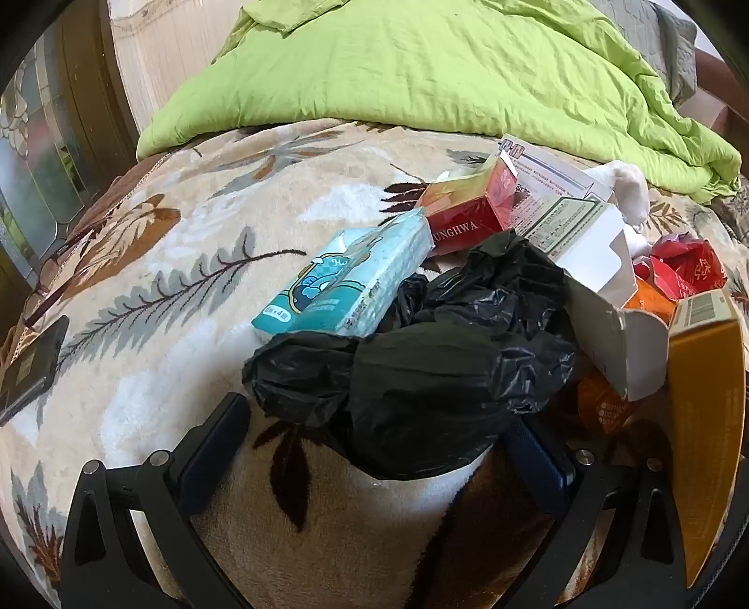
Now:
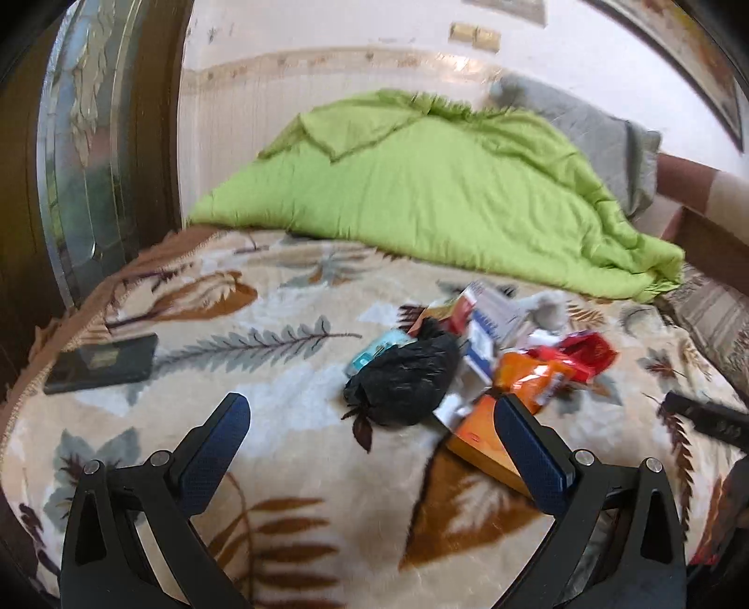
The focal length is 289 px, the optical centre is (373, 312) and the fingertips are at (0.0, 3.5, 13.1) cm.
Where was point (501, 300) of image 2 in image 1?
[560, 162]
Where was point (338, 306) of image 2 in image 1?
[272, 203]
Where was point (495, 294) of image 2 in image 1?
[545, 156]
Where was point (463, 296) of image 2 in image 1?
[498, 160]
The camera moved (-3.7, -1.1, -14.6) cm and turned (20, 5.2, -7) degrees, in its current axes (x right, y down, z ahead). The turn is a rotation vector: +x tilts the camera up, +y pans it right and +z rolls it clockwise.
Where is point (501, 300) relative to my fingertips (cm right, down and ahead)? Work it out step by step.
In image 1: (560, 162)
Lens distortion: too large to triangulate
Estimated depth ≈ 32.8 cm
Right of the camera ≈ 15.6 cm
Down from the camera ≈ -1.4 cm
From the fingertips = (right, down, depth) - fingertips = (15.6, -1.4, 32.8) - (0.0, 3.5, 13.1) = (15.6, -4.9, 19.7) cm
Between the fingers? no
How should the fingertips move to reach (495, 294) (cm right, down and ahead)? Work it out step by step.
In image 1: (545, 156)
Lens distortion: too large to triangulate
Estimated depth ≈ 34.1 cm
Right of the camera ≈ 15.5 cm
Down from the camera ≈ -2.3 cm
From the fingertips = (right, down, depth) - fingertips = (15.5, -2.3, 34.1) - (0.0, 3.5, 13.1) = (15.5, -5.8, 21.0) cm
Between the fingers? no
